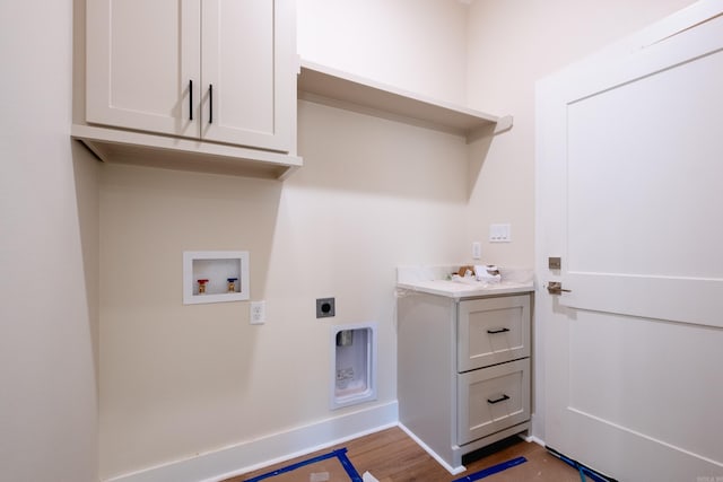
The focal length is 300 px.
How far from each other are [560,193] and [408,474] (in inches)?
68.6

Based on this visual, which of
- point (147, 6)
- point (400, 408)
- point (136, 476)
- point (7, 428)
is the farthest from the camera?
point (400, 408)

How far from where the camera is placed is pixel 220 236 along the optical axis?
156cm

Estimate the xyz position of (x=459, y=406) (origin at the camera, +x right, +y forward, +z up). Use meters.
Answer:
(0.52, 1.59, -0.89)

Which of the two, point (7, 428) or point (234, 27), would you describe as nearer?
point (7, 428)

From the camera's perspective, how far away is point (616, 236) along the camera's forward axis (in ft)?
4.85

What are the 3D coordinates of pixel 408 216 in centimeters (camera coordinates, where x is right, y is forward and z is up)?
(33, 211, 18)

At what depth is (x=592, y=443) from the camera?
5.07ft

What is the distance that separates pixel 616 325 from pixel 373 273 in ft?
4.28

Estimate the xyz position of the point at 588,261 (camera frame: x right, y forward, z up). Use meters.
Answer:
(1.21, 1.58, -0.11)

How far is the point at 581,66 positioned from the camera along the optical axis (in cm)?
161

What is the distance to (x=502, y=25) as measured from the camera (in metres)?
2.14

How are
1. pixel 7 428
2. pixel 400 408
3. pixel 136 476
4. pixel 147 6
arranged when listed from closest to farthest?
pixel 7 428, pixel 147 6, pixel 136 476, pixel 400 408

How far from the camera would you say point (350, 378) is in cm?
199

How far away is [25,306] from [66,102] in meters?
0.69

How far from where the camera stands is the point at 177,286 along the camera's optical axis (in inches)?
57.9

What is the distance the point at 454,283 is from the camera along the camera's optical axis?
74.7 inches

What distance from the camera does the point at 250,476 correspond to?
5.03ft

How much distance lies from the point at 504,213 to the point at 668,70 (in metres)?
1.01

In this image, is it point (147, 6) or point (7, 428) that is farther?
point (147, 6)

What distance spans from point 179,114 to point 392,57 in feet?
5.13

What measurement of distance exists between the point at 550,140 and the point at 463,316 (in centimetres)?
115

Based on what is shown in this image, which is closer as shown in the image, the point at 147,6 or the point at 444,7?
the point at 147,6
